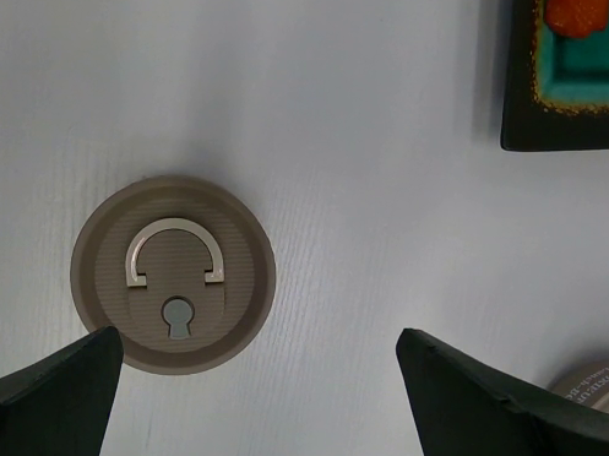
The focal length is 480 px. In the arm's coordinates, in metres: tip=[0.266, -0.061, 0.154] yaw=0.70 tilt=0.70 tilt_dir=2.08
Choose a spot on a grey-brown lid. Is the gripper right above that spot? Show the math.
Grey-brown lid: pixel (170, 250)
Going straight down, the gripper lands at: (230, 271)
Error right in the image: about -0.034 m
Error up in the image: about 0.013 m
Image right, in the arm's axes = (cos(yaw), sin(yaw)) = (cos(0.70), sin(0.70)) = (0.765, 0.644)
Image up, in the arm's axes = (-sin(yaw), cos(yaw)) = (-0.644, 0.765)
Move = error right * image right + error up * image up = -0.034 * (0.765, 0.644) + 0.013 * (-0.644, 0.765) = (-0.034, -0.012) m
Target = tip + move = (0.266, -0.061) + (-0.034, -0.012) = (0.232, -0.073) m
Distance to move = sqrt((-0.034)^2 + (-0.012)^2) = 0.036 m
Lined up (within 0.02 m)? 0.036 >= 0.02, so no
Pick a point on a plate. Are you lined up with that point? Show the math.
Plate: pixel (578, 92)
Going straight down, the gripper lands at: (230, 271)
Error right in the image: about 0.210 m
Error up in the image: about 0.108 m
Image right, in the arm's axes = (cos(yaw), sin(yaw)) = (cos(0.70), sin(0.70)) = (0.765, 0.644)
Image up, in the arm's axes = (-sin(yaw), cos(yaw)) = (-0.644, 0.765)
Move = error right * image right + error up * image up = 0.210 * (0.765, 0.644) + 0.108 * (-0.644, 0.765) = (0.091, 0.218) m
Target = tip + move = (0.266, -0.061) + (0.091, 0.218) = (0.357, 0.157) m
Distance to move = sqrt(0.091^2 + 0.218^2) = 0.236 m
Lined up (within 0.02 m)? 0.236 >= 0.02, so no
